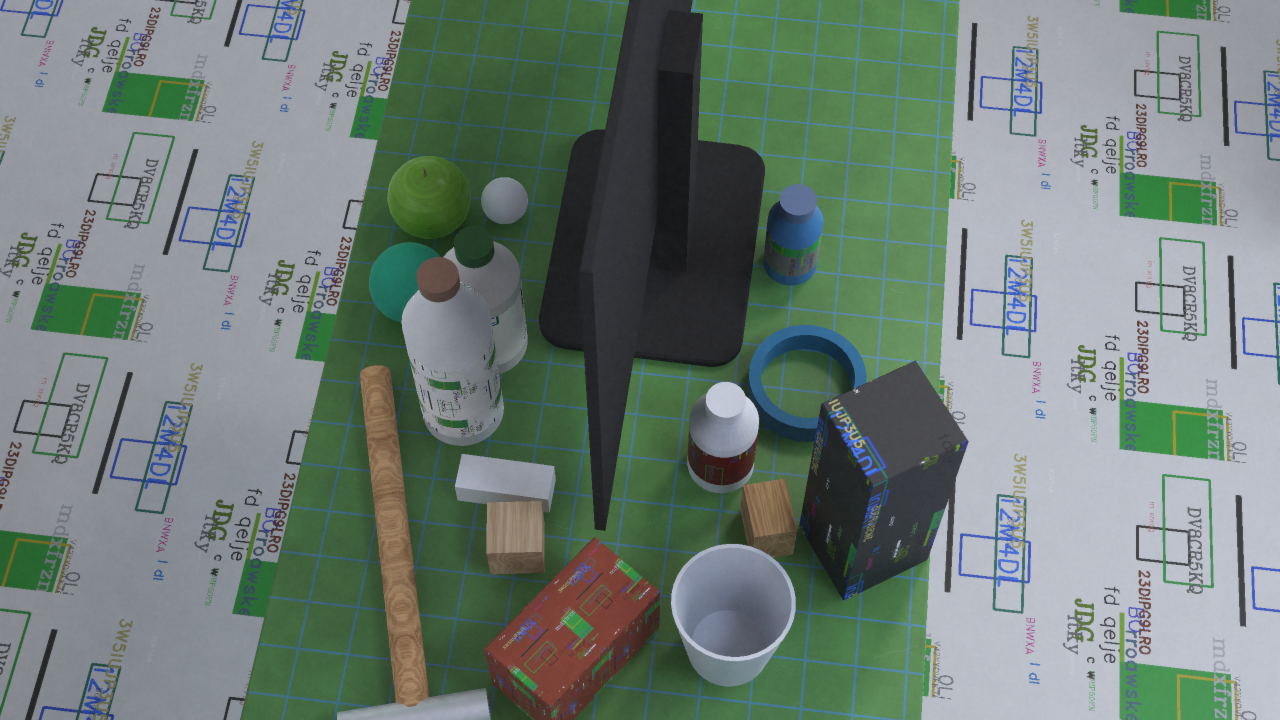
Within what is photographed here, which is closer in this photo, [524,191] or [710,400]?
[710,400]

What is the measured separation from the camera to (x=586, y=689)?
4.391 feet

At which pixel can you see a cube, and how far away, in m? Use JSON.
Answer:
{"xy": [515, 537], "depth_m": 1.389}

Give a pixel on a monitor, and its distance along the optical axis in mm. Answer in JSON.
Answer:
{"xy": [622, 230], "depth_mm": 1192}

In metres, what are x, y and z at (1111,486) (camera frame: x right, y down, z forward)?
(0.618, 0.166, 2.403)

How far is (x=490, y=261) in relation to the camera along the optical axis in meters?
1.397

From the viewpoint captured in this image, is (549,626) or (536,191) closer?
(549,626)

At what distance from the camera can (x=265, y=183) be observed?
2.637 m

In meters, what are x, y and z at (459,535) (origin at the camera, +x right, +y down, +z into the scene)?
(-0.141, 0.137, 1.436)

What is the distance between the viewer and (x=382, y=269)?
4.863 feet

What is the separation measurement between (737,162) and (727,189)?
0.030 meters

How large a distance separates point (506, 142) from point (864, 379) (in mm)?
390

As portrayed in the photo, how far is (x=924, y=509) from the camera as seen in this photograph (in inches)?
51.84

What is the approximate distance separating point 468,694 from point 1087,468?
128.8cm

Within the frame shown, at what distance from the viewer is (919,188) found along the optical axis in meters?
1.591

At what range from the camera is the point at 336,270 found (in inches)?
101.02

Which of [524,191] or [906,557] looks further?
[524,191]

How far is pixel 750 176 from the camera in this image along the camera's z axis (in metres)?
1.586

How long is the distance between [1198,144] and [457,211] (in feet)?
4.923
